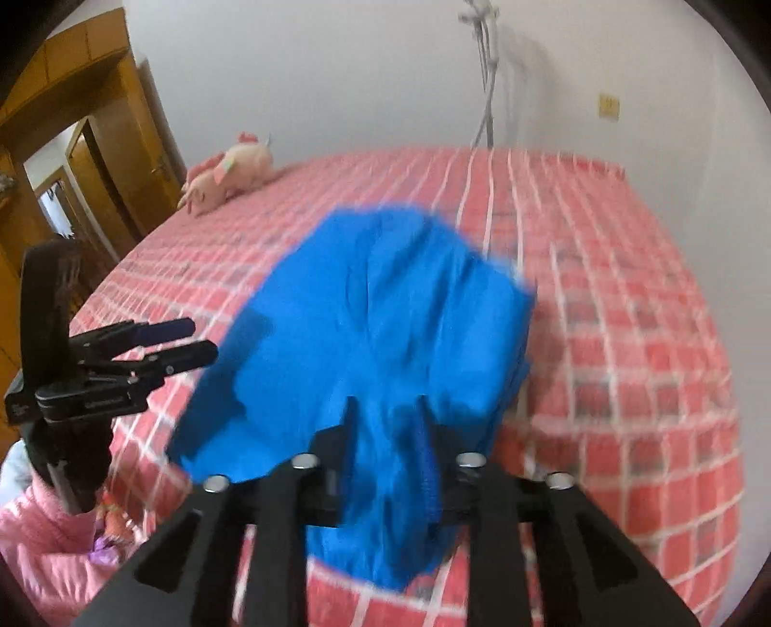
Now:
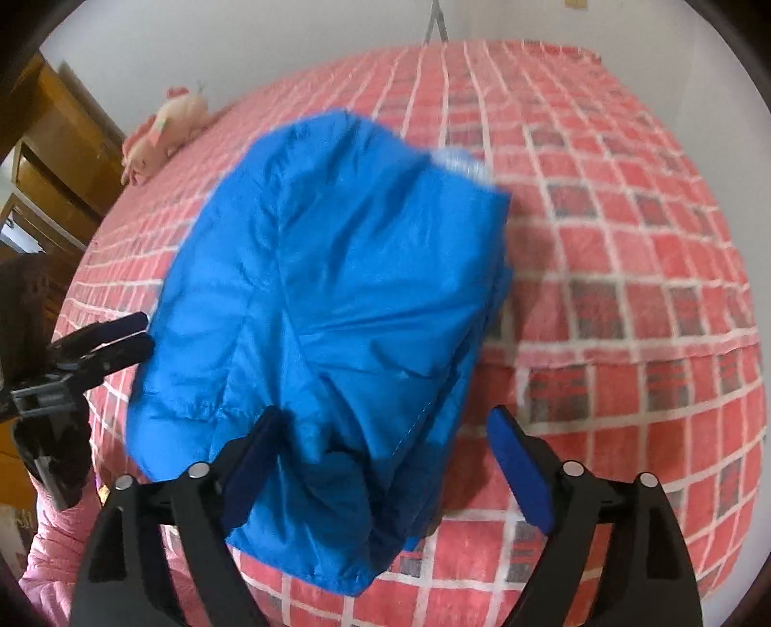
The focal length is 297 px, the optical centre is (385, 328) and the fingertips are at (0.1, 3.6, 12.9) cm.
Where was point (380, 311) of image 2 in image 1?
[431, 374]
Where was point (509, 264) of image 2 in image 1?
[528, 357]
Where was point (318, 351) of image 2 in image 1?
[379, 396]
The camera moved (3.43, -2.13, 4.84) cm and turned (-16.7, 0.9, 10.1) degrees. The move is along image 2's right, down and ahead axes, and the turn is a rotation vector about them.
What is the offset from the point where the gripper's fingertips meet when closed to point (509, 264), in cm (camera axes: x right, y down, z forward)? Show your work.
In image 1: (528, 357)
Lens distortion: too large to triangulate
Estimated depth ≈ 19.4 cm
Right of the camera ≈ 8.8 cm
Down from the camera ≈ -4.5 cm
Offset = (right, down, depth) - fingertips = (8.8, -4.5, 19.4) - (0.1, 3.6, 12.9) = (8.7, -8.1, 6.5) cm
Between the fingers? no
